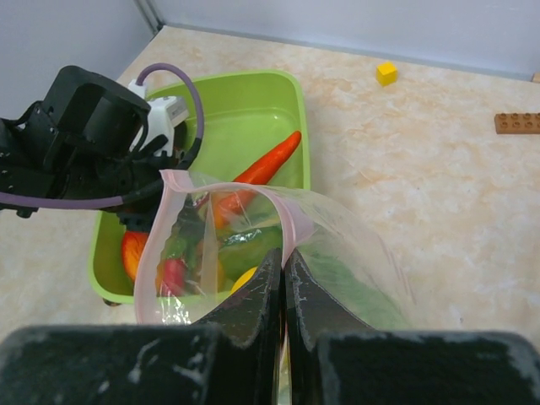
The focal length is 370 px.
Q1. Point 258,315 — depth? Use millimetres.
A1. 82 millimetres

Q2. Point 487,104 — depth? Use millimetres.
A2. 537 millimetres

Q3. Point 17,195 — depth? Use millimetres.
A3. 282 millimetres

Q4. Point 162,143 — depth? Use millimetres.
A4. 406 millimetres

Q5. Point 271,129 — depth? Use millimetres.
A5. 603 millimetres

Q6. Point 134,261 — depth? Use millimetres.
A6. 470 millimetres

